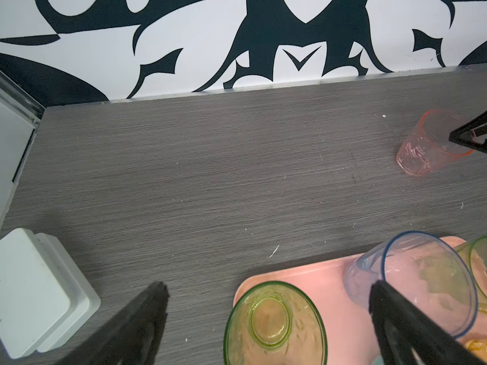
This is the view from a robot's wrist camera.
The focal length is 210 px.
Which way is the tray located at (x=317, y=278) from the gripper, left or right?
Right.
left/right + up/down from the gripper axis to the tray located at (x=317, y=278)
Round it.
8 cm right, 19 cm down.
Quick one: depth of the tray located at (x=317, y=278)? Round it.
Approximately 32 cm.
